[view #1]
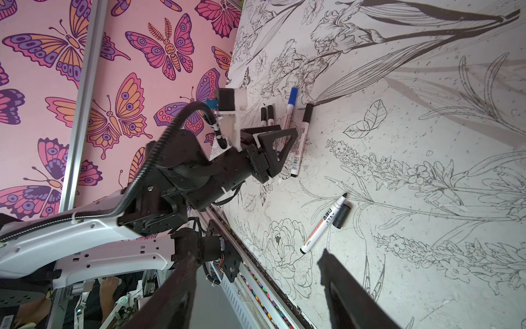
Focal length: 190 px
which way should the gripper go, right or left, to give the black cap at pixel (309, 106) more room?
left
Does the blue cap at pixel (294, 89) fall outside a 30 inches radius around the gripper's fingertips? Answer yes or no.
No.
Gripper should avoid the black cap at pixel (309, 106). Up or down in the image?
down
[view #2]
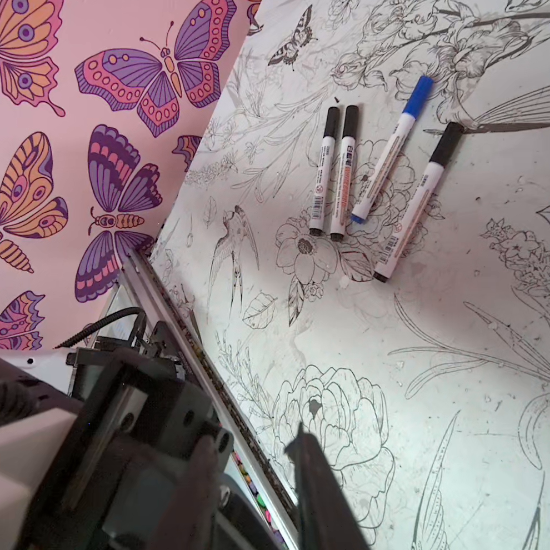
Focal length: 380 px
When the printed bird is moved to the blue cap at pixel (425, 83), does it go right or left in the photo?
right
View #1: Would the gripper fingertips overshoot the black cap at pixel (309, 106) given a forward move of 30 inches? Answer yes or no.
Yes.
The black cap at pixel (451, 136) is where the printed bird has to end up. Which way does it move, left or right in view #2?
right
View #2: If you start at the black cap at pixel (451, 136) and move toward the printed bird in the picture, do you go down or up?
down
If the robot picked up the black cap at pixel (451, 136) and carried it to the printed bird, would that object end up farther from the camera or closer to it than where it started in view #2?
farther
